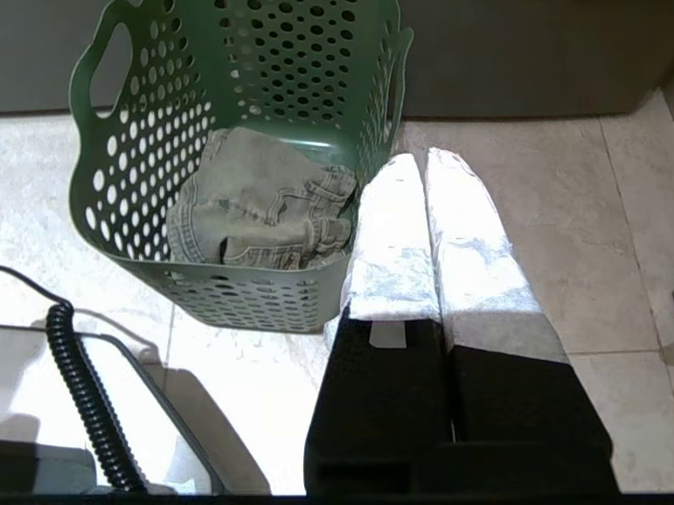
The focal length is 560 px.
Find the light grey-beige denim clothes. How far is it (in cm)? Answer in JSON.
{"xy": [260, 214], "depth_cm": 68.5}
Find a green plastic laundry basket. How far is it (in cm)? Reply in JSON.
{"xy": [163, 139], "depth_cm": 65.6}
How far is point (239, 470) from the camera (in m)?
0.653
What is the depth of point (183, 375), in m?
0.701
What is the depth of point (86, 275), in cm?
75.3
